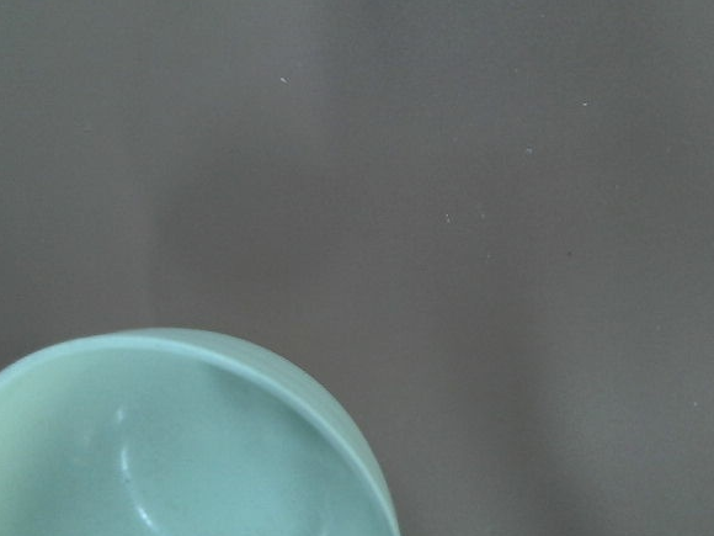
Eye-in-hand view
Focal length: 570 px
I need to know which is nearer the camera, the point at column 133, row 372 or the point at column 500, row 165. the point at column 133, row 372
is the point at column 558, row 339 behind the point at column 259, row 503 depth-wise yes
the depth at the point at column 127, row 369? 19.8 cm
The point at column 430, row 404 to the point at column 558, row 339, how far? 7.5 cm
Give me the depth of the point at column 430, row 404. 30.7 cm
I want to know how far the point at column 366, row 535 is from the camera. 19.5 cm
